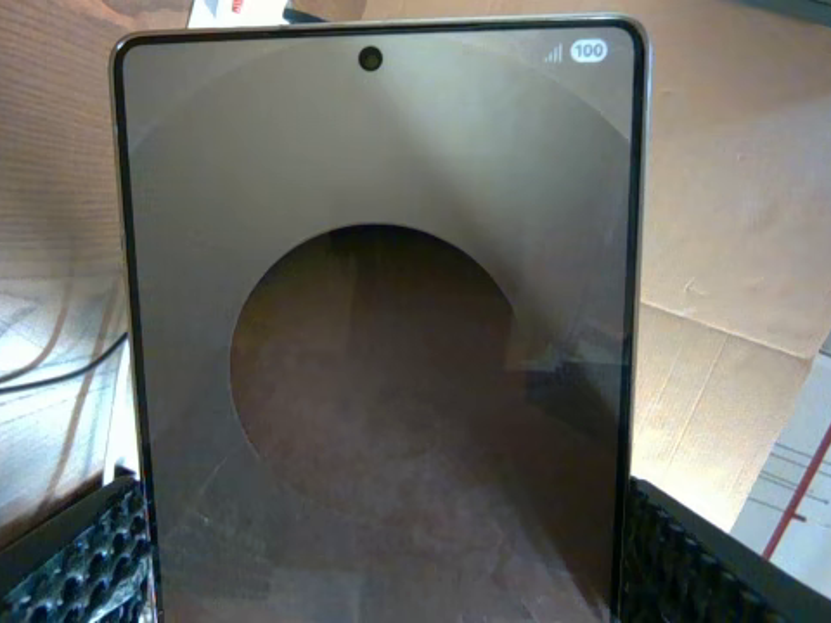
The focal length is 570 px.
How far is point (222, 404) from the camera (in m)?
0.091
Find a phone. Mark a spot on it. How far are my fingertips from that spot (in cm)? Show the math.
Where the fingertips would meet: at (378, 511), depth ≈ 9.5 cm
Phone: at (381, 170), depth ≈ 8.4 cm
Ahead = object depth - fingertip depth = 8.4 - 9.5 = -1.1 cm
Right of the fingertips ≈ 0.1 cm
Down from the fingertips ≈ -5.5 cm
Total distance = √(ahead² + right² + down²) = √((-1.1)² + 0.1² + (-5.5)²) = 5.6 cm
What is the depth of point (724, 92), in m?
0.739
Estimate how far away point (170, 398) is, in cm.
9.1
